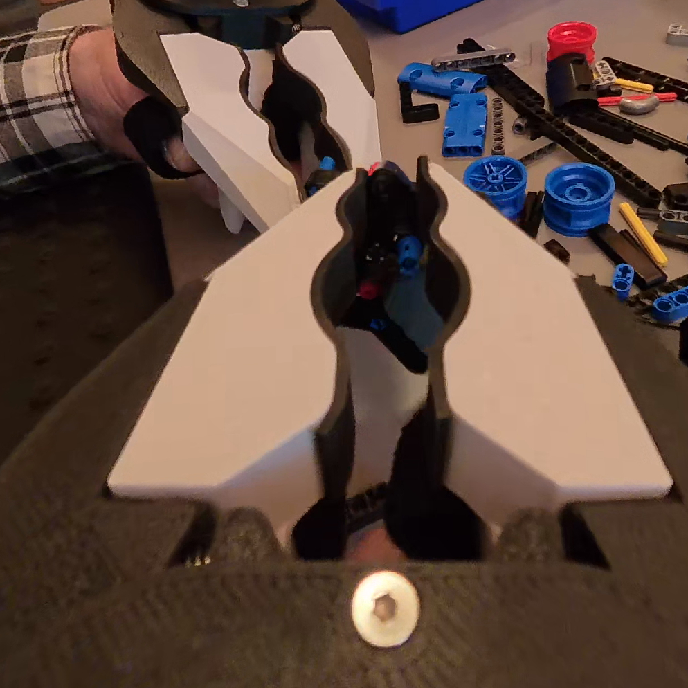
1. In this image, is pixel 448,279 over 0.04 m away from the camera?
Yes
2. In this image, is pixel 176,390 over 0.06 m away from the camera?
Yes
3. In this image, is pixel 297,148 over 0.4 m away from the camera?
No
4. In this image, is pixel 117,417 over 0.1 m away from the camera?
No
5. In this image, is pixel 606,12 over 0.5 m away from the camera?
No
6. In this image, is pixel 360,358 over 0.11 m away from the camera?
Yes
